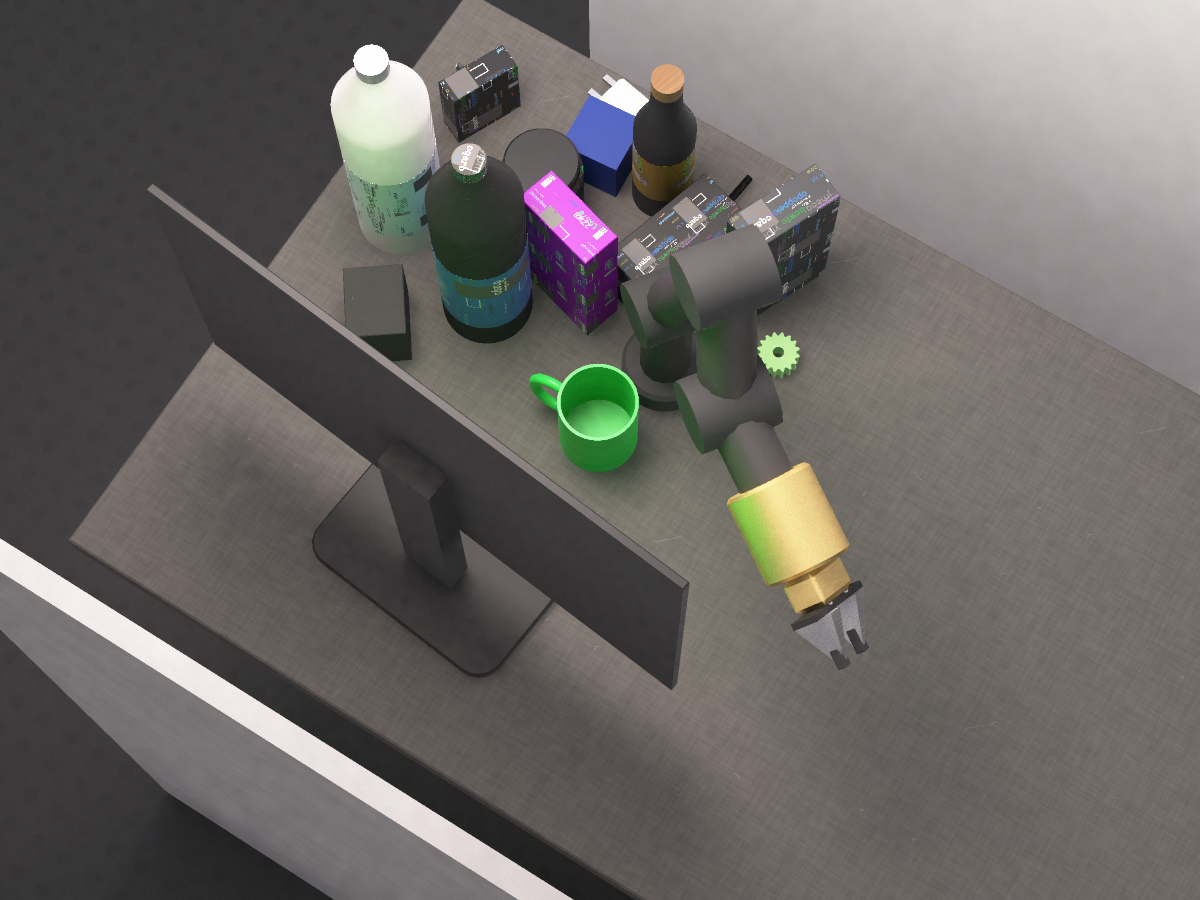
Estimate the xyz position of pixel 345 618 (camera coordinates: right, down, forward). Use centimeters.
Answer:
(-23.7, 15.7, 209.1)

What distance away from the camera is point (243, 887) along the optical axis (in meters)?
2.87

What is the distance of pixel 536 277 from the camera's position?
218.2 cm

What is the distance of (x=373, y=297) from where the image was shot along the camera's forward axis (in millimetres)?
2120

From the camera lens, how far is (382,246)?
220.2 centimetres

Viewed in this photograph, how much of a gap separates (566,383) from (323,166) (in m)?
1.24

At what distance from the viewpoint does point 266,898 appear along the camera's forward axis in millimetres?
2863

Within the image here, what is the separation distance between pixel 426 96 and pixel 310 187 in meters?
1.21

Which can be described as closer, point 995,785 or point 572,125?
point 995,785

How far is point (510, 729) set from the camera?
6.744 ft

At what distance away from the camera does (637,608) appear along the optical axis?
177.6cm

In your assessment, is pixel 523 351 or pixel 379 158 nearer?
pixel 379 158

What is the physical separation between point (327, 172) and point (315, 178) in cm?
1.9

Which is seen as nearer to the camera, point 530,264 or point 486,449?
point 486,449

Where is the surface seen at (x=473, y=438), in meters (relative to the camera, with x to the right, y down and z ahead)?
(-0.095, -0.009, 1.684)

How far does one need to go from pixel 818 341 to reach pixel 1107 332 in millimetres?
673

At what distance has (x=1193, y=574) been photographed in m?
2.10

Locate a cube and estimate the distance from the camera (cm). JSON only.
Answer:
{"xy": [604, 144], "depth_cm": 218.2}
